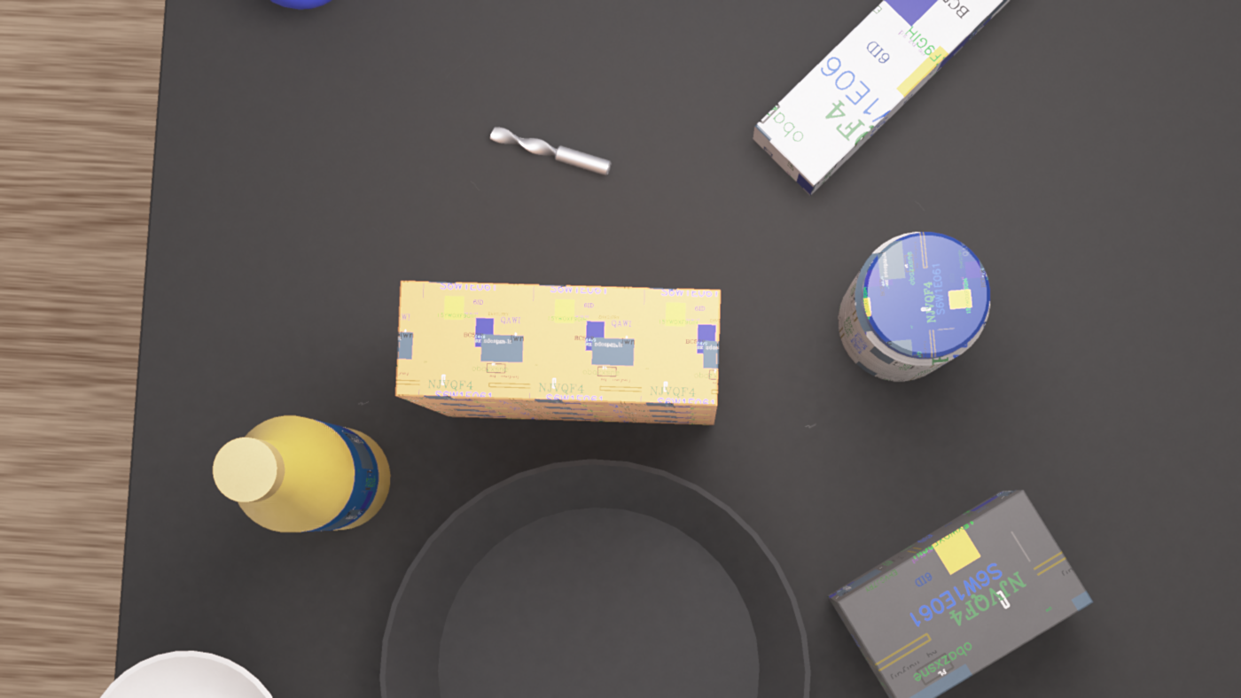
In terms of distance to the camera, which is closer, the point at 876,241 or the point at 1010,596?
the point at 1010,596

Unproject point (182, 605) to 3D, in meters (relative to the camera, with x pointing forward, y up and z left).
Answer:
(1.098, -0.151, 0.257)

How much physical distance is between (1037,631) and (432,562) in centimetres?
33.6

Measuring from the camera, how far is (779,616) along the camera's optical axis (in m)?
1.053

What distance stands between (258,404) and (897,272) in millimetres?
393

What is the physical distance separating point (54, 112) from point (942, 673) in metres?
1.172

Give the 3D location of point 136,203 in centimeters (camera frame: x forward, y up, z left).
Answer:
(181.5, 14.1, 46.9)

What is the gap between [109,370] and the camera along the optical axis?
5.910 ft

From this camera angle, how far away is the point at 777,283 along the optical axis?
43.32 inches

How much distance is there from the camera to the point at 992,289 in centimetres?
109.5

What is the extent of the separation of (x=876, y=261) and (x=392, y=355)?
0.309 meters

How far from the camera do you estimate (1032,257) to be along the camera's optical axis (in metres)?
1.095

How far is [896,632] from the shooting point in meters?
1.001

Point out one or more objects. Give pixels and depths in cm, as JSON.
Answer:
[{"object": "bottle", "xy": [304, 475], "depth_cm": 92.5}]

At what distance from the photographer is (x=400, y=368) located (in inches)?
35.64

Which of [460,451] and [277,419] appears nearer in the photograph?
[277,419]

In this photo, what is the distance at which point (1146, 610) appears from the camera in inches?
42.32

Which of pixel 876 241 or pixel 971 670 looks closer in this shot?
pixel 971 670
